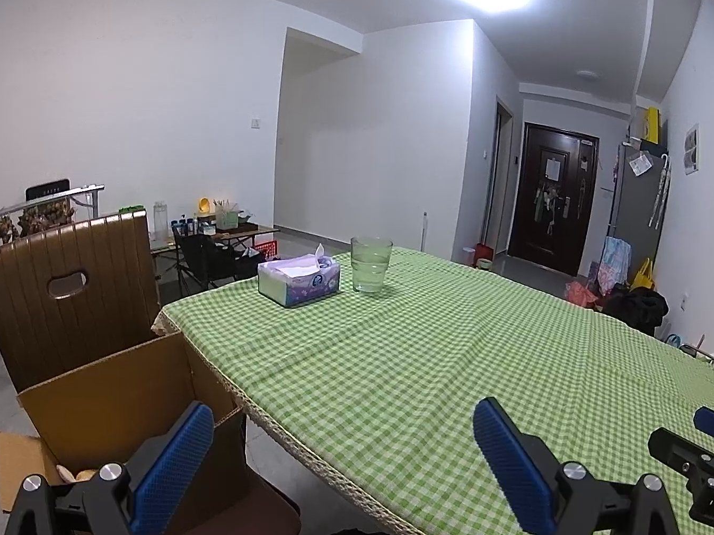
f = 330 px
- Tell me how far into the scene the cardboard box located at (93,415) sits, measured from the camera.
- 372 mm
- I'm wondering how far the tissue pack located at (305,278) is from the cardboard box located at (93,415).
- 434 mm
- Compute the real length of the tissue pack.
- 161 mm
